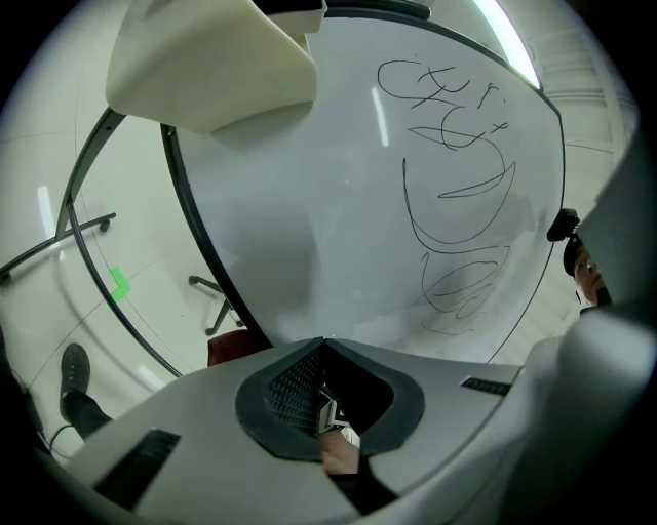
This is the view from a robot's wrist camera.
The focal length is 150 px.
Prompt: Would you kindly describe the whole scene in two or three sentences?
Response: A large whiteboard with a black frame fills much of the view, and its right side is covered in loose, looping dark pen lines. Smooth pale casings, one with a dark mesh-lined opening, are close to the camera at the top and bottom. Around them are a glossy light tiled floor with a green mark, a dark shoe at the lower left, and part of a person's face at the right edge.

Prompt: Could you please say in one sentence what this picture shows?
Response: It shows a wide-angle view of a whiteboard with dark pen scribbles on it, standing on a shiny pale tiled floor, with pale robot-like parts close to the camera.

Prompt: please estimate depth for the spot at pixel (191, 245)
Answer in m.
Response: 0.926 meters

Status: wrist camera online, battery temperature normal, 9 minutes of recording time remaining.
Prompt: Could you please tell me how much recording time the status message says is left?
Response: 9 minutes

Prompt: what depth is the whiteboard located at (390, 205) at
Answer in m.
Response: 0.143 meters

